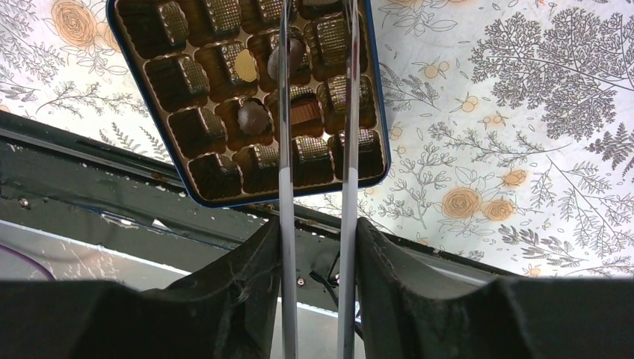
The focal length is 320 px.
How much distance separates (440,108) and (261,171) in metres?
0.179

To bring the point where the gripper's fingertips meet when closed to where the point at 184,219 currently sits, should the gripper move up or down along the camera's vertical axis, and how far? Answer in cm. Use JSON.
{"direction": "down", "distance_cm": 2.5}

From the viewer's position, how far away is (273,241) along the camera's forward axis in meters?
0.114

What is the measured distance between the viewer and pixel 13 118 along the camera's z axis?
346mm

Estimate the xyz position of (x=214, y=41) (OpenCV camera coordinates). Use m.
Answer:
(-0.081, -0.109, 0.247)

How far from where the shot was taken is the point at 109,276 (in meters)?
0.447

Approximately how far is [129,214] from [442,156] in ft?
1.192

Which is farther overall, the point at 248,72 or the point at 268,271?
the point at 248,72

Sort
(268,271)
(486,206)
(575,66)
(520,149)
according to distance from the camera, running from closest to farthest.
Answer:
(268,271)
(575,66)
(520,149)
(486,206)

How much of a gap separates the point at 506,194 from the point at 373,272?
29.9 centimetres

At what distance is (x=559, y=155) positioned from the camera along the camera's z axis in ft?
0.998

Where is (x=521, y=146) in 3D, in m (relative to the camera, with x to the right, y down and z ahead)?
(0.191, -0.034, 0.303)

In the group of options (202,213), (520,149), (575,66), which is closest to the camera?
(575,66)

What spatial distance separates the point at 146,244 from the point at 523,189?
0.442 meters

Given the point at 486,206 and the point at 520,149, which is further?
the point at 486,206

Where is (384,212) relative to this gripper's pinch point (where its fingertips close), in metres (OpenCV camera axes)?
(0.071, 0.013, 0.205)

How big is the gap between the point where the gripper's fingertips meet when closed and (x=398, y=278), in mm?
76

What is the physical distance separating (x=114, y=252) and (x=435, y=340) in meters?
0.476

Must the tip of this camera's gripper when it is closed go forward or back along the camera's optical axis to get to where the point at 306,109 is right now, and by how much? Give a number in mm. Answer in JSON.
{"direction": "forward", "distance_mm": 124}

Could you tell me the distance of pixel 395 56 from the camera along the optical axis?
0.275 meters

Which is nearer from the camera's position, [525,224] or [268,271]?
[268,271]

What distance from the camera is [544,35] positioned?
0.257 metres

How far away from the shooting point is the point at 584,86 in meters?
0.272

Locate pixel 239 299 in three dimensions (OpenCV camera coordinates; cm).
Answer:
(-1.7, 2.5, 6.9)

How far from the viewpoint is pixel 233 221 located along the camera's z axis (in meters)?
0.380

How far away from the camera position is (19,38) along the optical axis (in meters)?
0.299
